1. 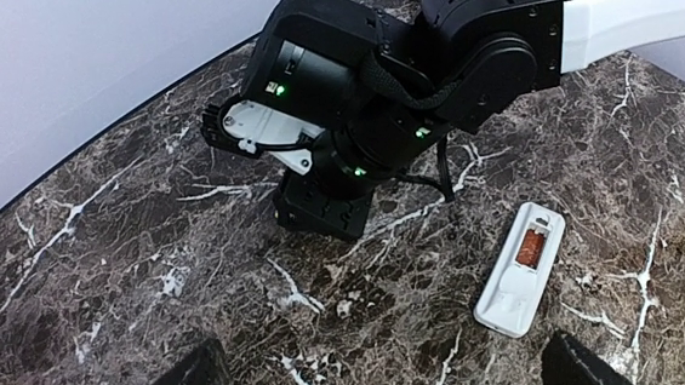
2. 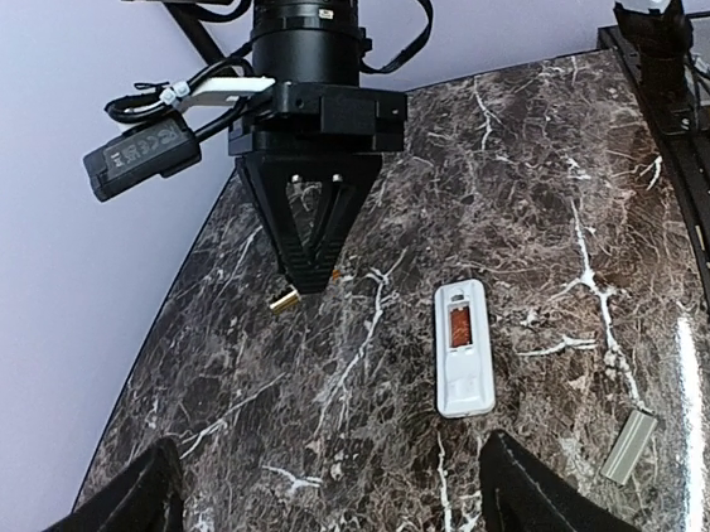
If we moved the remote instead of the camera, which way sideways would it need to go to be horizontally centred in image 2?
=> Left
